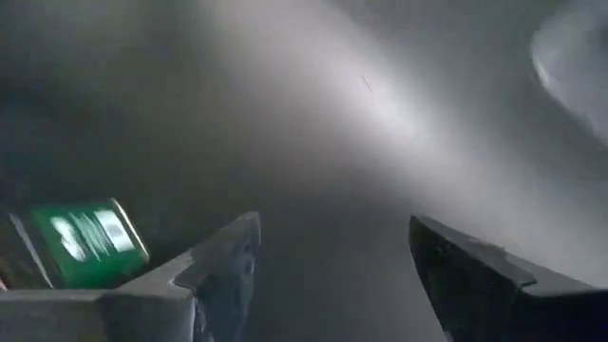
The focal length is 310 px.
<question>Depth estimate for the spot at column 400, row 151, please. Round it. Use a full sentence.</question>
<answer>From where the picture was taken, the spot at column 400, row 151 is about 0.24 meters away.</answer>
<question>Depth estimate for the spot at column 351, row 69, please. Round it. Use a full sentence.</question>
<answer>From where the picture was taken, the spot at column 351, row 69 is about 0.25 meters away.</answer>
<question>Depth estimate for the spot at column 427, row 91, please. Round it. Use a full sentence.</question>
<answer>From where the picture was taken, the spot at column 427, row 91 is about 0.24 meters away.</answer>
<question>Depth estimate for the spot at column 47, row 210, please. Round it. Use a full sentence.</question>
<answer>From where the picture was taken, the spot at column 47, row 210 is about 0.22 meters away.</answer>
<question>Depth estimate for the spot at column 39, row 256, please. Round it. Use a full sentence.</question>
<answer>From where the picture was taken, the spot at column 39, row 256 is about 0.20 meters away.</answer>
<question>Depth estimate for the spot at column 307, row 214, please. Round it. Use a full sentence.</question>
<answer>From where the picture was taken, the spot at column 307, row 214 is about 0.25 meters away.</answer>
